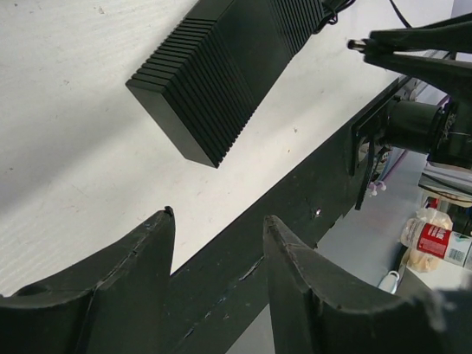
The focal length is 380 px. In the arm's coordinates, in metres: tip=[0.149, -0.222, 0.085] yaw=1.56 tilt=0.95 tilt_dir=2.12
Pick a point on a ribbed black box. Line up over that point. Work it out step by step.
Ribbed black box: pixel (200, 86)
Spot straight below the gripper: (104, 168)
Offset right in the image ≈ 0.045 m
Offset up in the image ≈ 0.039 m
Image right, in the arm's axes = (cos(yaw), sin(yaw)) = (cos(1.56), sin(1.56)) = (0.011, 1.000)
Image up, in the arm's axes = (-sin(yaw), cos(yaw)) = (-1.000, 0.011)
Move = offset right × image right + offset up × image up = 0.045 × (0.011, 1.000) + 0.039 × (-1.000, 0.011) = (-0.039, 0.045) m
Goal = tip + move = (0.149, -0.222) + (-0.039, 0.045) = (0.110, -0.177) m
Length of the move = √((-0.039)² + 0.045²) = 0.060 m
Lined up before the move (within 0.02 m)? 0.060 ≥ 0.02, so no
